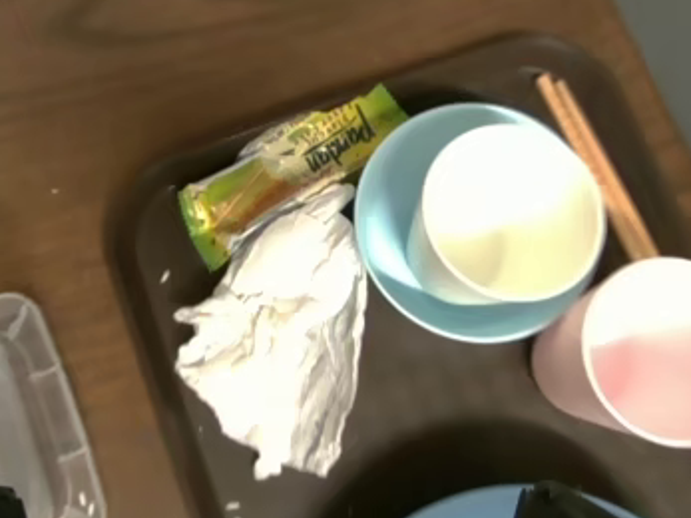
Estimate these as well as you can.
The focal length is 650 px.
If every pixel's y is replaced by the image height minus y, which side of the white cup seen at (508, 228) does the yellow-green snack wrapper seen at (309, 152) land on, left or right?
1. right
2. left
2
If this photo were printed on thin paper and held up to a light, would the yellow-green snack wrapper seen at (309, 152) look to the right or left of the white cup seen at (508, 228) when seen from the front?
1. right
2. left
2
